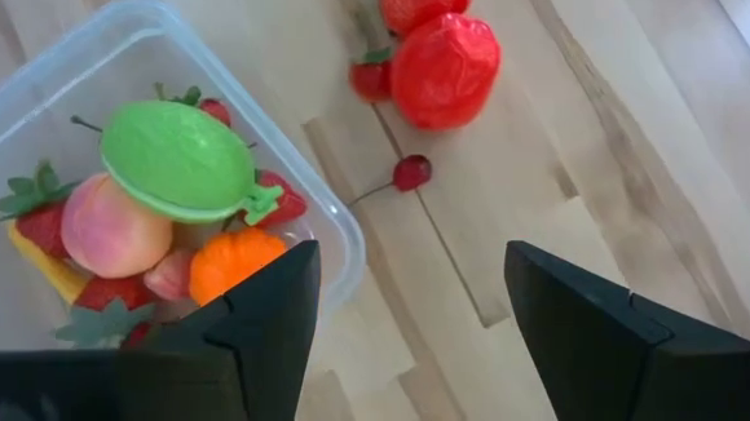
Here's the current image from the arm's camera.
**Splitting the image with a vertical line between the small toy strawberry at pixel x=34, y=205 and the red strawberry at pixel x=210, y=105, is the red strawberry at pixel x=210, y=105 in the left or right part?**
right

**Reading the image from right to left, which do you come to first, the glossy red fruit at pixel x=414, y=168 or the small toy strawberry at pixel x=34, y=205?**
the glossy red fruit

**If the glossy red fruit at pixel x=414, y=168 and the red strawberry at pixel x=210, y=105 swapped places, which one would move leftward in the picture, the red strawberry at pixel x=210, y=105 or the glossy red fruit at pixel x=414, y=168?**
the glossy red fruit

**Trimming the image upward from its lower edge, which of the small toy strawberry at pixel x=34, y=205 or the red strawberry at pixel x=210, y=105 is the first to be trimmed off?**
the small toy strawberry

